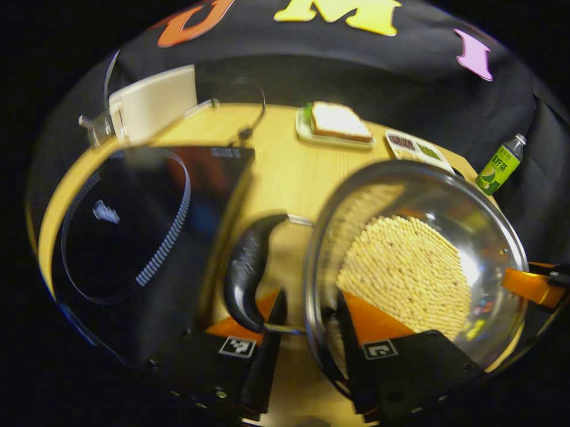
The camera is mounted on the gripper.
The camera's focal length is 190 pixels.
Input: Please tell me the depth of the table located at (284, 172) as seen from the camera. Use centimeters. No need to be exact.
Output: about 25 cm
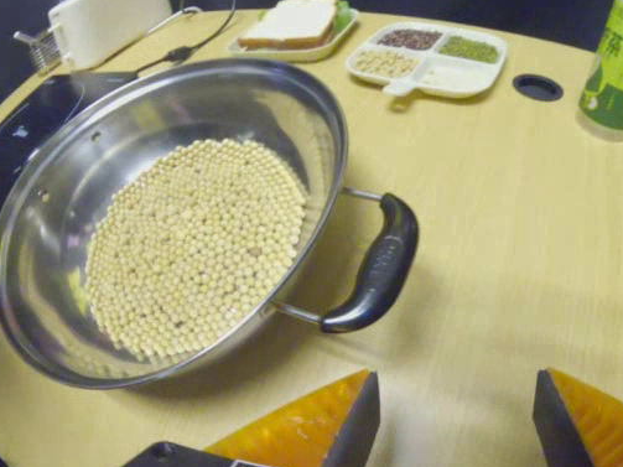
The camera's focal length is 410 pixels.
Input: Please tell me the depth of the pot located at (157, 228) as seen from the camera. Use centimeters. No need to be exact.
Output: about 31 cm
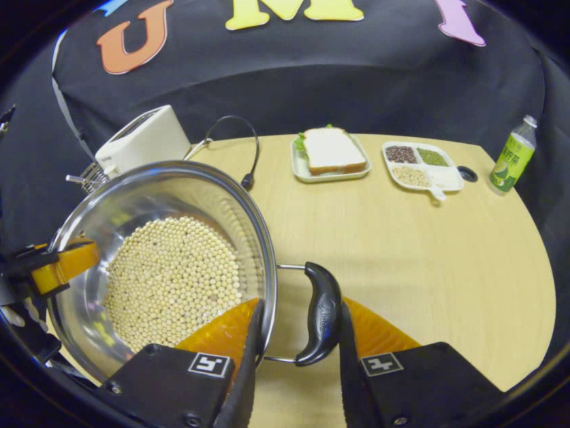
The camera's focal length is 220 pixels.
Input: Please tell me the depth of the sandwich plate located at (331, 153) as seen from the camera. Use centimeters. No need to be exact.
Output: about 39 cm
